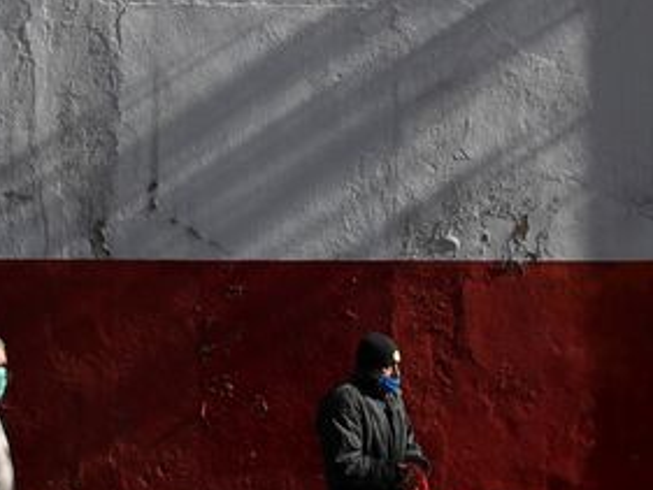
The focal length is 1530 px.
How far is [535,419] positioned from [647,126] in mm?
1549

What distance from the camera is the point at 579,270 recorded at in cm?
754

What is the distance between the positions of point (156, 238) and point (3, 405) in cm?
109

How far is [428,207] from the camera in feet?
24.7

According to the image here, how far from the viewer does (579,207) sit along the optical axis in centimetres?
757

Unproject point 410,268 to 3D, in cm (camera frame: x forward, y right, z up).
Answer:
(747, 41, -11)

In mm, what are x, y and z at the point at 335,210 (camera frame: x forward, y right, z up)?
(7487, 44, 169)

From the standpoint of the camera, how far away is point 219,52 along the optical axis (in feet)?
24.7

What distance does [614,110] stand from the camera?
7648 millimetres

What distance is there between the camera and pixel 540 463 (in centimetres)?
745

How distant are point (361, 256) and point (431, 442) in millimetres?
963

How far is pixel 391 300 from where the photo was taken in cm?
745

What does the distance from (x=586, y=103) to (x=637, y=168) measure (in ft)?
1.34

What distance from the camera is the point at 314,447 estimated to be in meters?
7.34

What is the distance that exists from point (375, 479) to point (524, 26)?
8.23 feet

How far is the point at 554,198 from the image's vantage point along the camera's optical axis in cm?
758

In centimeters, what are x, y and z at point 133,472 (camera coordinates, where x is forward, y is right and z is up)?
(729, -93, -109)

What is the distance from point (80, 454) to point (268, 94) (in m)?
1.97
